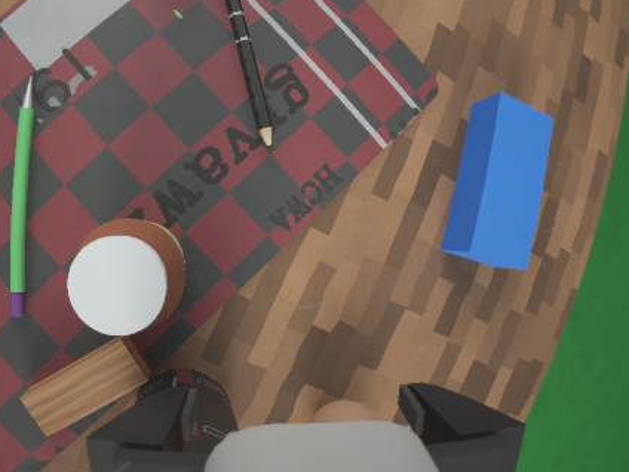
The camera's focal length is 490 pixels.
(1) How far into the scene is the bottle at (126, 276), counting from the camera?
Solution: Roughly 13.7 cm.
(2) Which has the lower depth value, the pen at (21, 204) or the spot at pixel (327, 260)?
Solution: It's the pen at (21, 204).
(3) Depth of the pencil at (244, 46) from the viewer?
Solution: I'd estimate 25.0 cm.
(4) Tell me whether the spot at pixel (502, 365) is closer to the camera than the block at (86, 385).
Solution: nope
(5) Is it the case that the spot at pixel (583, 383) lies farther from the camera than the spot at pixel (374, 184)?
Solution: yep
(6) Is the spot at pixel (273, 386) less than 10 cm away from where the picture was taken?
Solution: nope
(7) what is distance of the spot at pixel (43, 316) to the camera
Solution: I'd estimate 23.1 cm.
